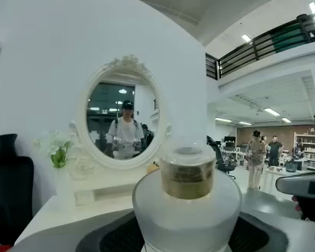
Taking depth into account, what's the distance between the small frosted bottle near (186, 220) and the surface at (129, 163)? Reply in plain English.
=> Around 680 mm.
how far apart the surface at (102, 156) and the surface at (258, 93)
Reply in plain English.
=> Looks like 4057 mm.
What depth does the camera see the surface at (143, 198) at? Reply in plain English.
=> 71 mm from the camera.
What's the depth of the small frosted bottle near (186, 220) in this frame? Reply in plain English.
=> The small frosted bottle near (186, 220) sits about 49 mm away.
